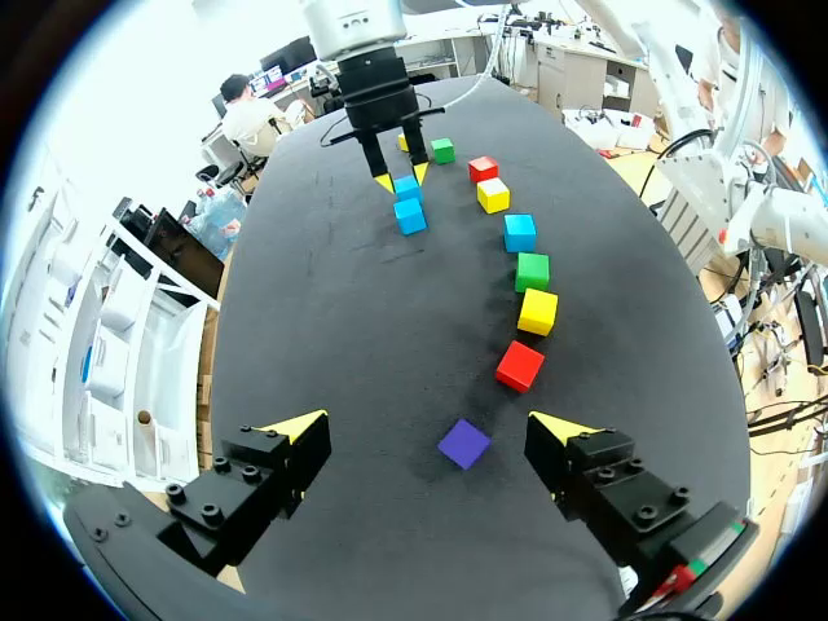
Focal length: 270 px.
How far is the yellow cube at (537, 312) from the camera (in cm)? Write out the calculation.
True size ≈ 3.9 cm
Edge pixels: (533, 333), (543, 291)
Size in pixels = sqrt((543 - 533)^2 + (333 - 291)^2) = 43 px
Depth = focal length * true size / size in pixels = 270 * 3.9 / 43 = 24.5 cm
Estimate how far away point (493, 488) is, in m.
0.195
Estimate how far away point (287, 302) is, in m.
0.322
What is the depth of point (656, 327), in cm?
21.5
